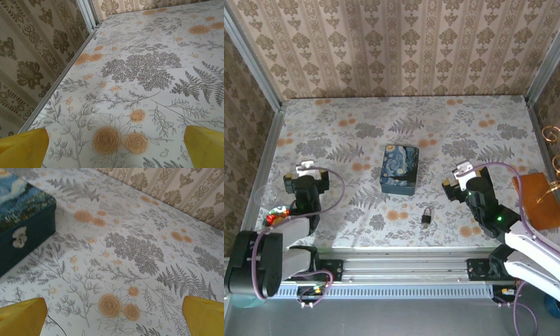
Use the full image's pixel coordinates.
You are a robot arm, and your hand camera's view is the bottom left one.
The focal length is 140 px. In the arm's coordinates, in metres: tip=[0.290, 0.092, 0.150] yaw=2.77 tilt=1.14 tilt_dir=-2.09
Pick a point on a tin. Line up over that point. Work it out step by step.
Tin: pixel (20, 213)
Where the gripper would land: (85, 334)
Offset right in the image ≈ -0.119 m
Offset up in the image ≈ 0.135 m
Image right, in the arm's axes = (cos(yaw), sin(yaw)) = (cos(2.77), sin(2.77)) = (-0.932, 0.363)
Image up, in the arm's axes = (-sin(yaw), cos(yaw)) = (-0.363, -0.932)
Move = offset right × image right + offset up × image up = -0.119 × (-0.932, 0.363) + 0.135 × (-0.363, -0.932) = (0.062, -0.169) m
New position = tip + move = (0.290, 0.092) + (0.062, -0.169) = (0.352, -0.077) m
Length of the move = √(0.062² + (-0.169)²) = 0.180 m
Already lined up (within 0.02 m)? 0.180 ≥ 0.02, so no
